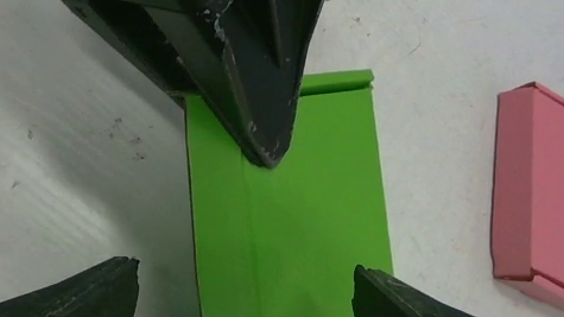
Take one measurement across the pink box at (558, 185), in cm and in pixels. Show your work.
True size ≈ 12.9 cm
Edges: (558, 95), (558, 306)
Size in pixels = 306 − 95 = 211 px
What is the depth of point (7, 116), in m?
0.198
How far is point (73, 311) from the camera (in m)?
0.085
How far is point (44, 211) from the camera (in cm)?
19.1
